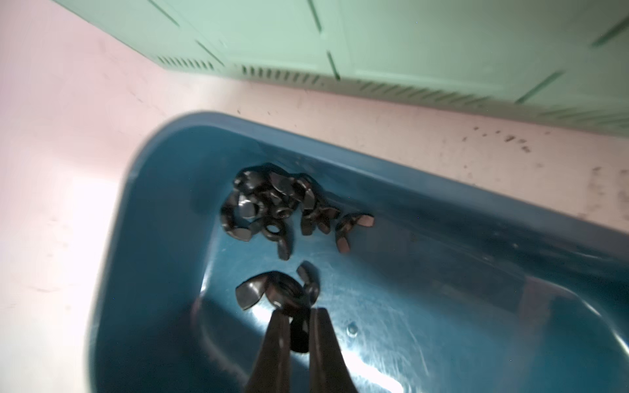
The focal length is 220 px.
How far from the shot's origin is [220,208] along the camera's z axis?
0.522ft

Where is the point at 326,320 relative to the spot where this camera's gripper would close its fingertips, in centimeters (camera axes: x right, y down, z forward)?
(0.8, -0.7, -1.2)

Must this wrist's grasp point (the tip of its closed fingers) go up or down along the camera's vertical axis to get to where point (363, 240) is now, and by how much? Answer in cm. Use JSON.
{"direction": "up", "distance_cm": 2.6}

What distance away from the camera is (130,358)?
0.432 ft

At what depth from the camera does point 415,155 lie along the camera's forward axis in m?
0.124

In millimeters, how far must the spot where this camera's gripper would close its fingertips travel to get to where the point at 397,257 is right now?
62

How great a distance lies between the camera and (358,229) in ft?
0.431

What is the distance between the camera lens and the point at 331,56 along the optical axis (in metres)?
0.106

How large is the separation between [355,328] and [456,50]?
5.33 inches

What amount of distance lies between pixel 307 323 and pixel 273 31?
0.121 metres

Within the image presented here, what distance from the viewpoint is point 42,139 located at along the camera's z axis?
257mm

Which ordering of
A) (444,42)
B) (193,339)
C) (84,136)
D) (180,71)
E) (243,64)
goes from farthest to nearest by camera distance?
(84,136), (180,71), (193,339), (243,64), (444,42)

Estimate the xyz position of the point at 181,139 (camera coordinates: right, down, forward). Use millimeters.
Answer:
(-58, -25, 104)

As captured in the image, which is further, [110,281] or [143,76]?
[143,76]

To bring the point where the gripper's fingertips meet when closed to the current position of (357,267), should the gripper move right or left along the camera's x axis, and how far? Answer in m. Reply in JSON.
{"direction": "right", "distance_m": 0.032}

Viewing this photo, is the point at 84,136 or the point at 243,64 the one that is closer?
the point at 243,64

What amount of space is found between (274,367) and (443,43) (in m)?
0.115

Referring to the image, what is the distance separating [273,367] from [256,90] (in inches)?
6.11

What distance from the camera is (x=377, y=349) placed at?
12.6 cm

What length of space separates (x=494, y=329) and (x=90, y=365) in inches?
8.31

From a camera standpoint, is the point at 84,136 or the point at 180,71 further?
the point at 84,136

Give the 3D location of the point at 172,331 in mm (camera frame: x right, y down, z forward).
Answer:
(-92, 89, 155)

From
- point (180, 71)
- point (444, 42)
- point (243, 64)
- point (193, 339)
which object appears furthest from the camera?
point (180, 71)

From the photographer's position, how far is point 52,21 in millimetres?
255

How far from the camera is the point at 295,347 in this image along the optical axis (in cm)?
8.7

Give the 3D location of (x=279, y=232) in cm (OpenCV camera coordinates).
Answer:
(-1.6, 2.2, 14.4)

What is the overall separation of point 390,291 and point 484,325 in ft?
0.146
